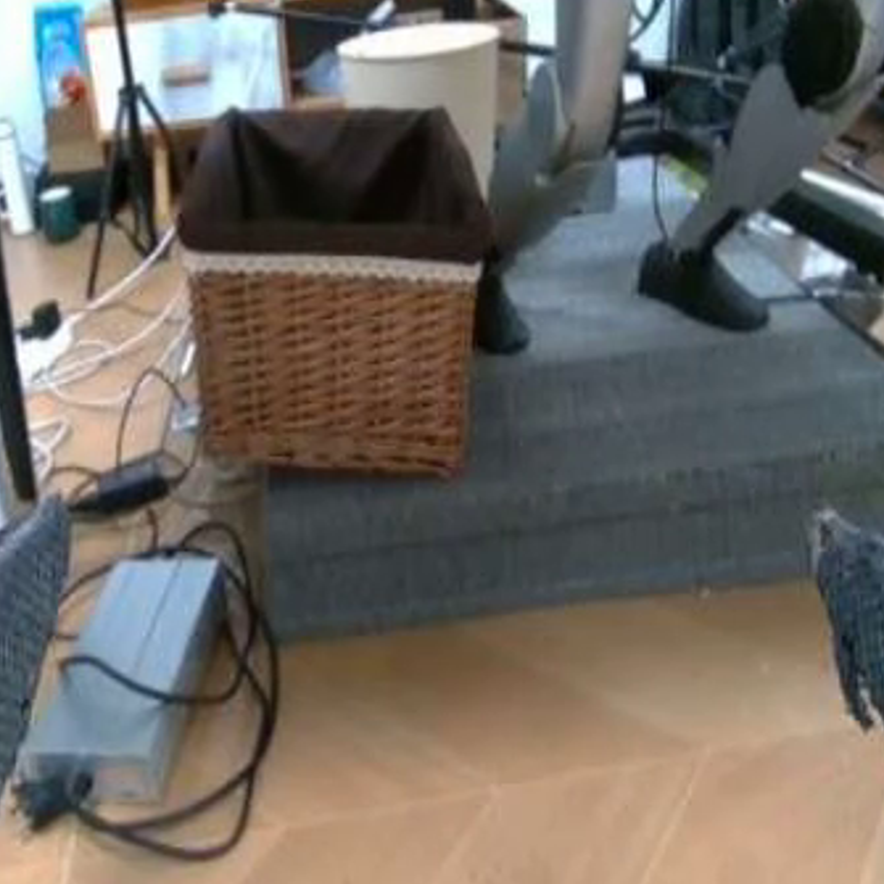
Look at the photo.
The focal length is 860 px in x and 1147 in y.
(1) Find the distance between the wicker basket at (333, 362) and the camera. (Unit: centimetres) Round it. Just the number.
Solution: 92
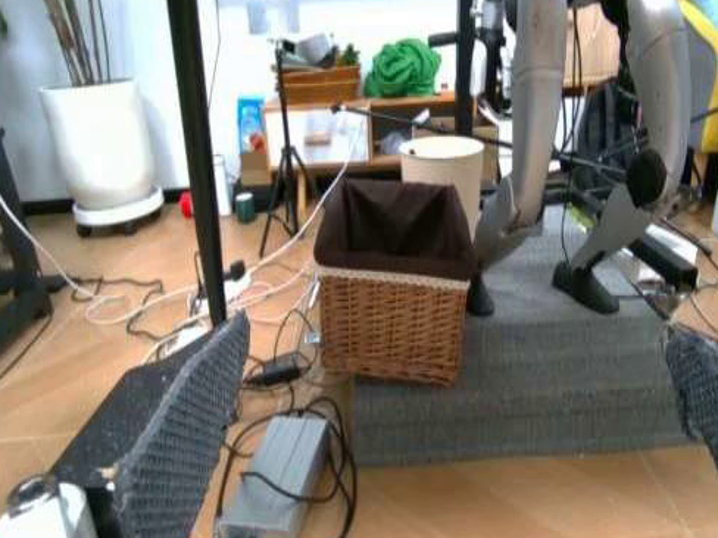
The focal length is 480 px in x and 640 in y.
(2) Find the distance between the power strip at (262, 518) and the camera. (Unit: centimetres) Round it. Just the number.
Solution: 89
